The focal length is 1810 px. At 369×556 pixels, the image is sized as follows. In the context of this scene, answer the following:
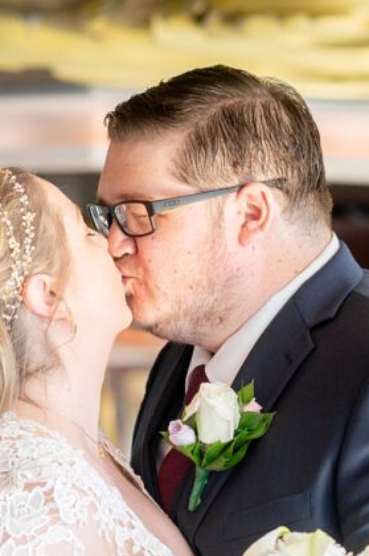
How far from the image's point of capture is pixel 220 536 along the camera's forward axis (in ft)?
8.56

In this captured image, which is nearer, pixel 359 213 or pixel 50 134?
pixel 50 134

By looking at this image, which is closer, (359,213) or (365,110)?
(365,110)

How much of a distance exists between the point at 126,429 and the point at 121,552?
10.3 metres

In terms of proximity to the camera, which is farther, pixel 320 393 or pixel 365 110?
pixel 365 110

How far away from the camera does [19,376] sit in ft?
8.08

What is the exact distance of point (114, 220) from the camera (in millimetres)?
2743

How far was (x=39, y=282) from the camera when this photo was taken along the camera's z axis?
2449mm

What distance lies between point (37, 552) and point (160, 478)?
27.7 inches

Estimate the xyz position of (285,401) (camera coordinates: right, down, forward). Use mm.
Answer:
(146, 179, 2615)

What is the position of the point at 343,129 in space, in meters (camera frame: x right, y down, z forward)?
(0.97, -0.91, 11.04)

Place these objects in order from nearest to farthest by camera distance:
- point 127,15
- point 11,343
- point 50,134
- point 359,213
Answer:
point 11,343 < point 127,15 < point 50,134 < point 359,213

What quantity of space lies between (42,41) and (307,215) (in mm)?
6040

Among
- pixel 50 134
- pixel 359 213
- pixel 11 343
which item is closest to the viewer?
pixel 11 343

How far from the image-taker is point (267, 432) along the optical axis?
2.60 meters

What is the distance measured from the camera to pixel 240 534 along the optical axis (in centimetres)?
258

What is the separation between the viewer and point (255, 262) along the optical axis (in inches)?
107

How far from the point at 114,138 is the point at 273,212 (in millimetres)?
273

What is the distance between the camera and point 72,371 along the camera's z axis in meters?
2.49

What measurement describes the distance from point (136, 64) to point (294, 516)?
263 inches

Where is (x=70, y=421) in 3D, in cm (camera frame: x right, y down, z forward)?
(-16, 20, 249)

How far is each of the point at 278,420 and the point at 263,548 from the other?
58 centimetres

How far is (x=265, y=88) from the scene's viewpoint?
8.97 ft
